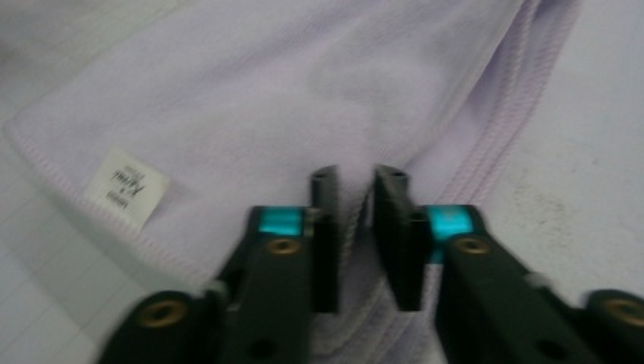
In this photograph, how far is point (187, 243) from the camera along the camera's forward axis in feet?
0.397

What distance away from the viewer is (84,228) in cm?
14.7

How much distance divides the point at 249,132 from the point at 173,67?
6.9 centimetres

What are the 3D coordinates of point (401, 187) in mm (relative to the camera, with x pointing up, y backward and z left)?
(-2, -90, -22)

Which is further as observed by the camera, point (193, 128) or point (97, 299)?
point (193, 128)

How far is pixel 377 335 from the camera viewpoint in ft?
0.300

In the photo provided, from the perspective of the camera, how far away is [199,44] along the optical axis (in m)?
0.196

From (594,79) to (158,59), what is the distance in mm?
234

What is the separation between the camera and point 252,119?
17.0 cm

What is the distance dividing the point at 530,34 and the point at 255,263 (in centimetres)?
18.1

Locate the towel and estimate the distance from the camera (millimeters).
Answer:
[304, 91], 176 millimeters

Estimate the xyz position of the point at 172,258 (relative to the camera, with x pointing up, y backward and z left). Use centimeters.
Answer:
(-2.7, -11.5, 5.2)

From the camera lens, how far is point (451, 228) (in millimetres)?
75

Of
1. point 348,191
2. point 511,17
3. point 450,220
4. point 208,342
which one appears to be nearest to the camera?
point 208,342

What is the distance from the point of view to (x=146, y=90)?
18.3 cm

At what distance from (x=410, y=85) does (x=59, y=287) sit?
0.181 m

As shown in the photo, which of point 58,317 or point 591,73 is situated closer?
point 58,317

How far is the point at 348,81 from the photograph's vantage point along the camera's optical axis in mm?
175

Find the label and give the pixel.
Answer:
(125, 187)
